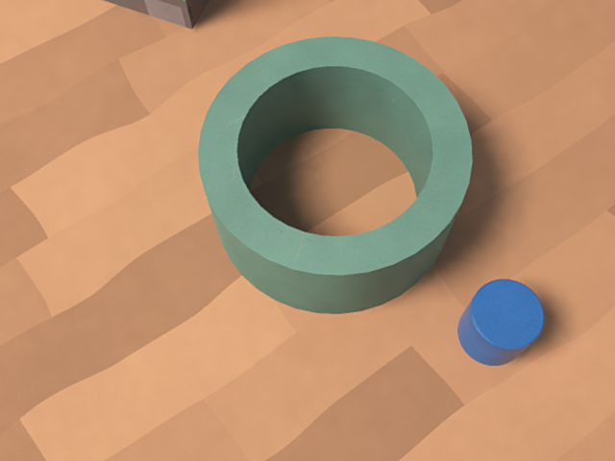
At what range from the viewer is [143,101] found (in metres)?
0.340

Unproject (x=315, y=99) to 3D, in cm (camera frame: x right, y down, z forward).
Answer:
(0.4, -5.8, 30.9)

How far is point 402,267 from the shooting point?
0.262 meters

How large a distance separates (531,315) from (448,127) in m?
0.079

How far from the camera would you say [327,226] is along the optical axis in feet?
1.024

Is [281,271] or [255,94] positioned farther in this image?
[255,94]

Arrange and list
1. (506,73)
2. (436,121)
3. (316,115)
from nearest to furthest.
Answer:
(436,121) → (316,115) → (506,73)

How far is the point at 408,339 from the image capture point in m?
0.291

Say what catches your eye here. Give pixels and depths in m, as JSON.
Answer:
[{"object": "cylinder", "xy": [501, 322], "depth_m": 0.263}]

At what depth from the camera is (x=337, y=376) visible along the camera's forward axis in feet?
0.937

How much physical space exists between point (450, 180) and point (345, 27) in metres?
0.127

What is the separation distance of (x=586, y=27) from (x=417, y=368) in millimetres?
197

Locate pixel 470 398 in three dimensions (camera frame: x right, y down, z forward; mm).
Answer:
(65, 67, 281)

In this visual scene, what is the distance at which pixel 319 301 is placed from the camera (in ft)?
0.921

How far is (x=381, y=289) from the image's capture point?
277mm

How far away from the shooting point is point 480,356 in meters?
0.279

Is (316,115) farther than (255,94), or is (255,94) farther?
(316,115)

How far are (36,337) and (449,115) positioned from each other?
0.192 meters
